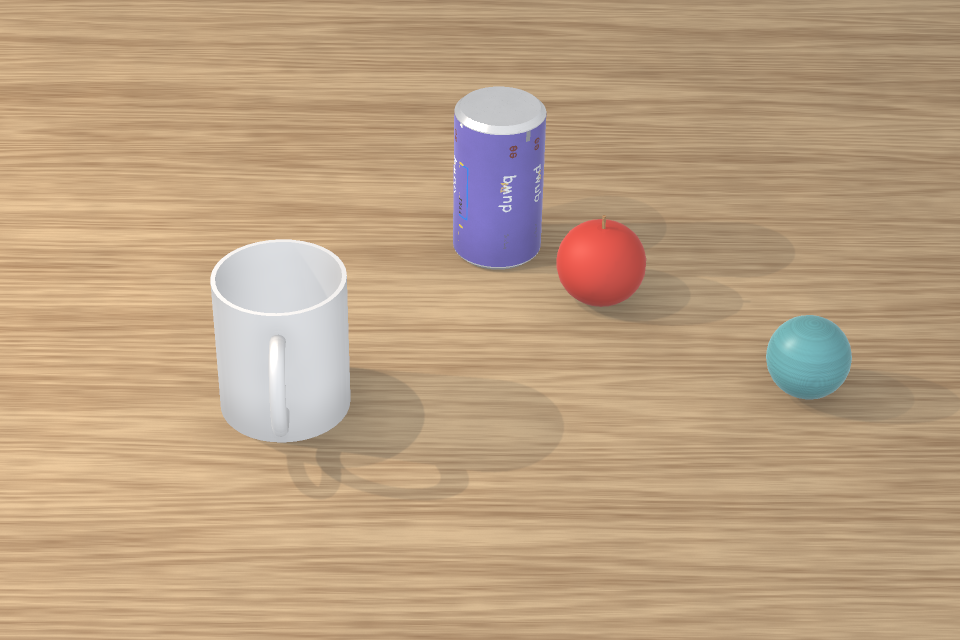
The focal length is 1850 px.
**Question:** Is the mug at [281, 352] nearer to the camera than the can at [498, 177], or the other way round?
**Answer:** The mug

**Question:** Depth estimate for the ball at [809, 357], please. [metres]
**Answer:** 1.21 meters

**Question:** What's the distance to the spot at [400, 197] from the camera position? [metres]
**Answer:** 1.45 meters

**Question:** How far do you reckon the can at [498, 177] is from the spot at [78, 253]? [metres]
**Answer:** 0.32 meters

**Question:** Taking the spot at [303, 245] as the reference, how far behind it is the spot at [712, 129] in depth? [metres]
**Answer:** 0.34 meters

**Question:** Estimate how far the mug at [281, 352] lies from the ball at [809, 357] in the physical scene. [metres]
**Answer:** 0.35 meters

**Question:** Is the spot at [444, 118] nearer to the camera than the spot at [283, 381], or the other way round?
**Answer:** The spot at [283, 381]

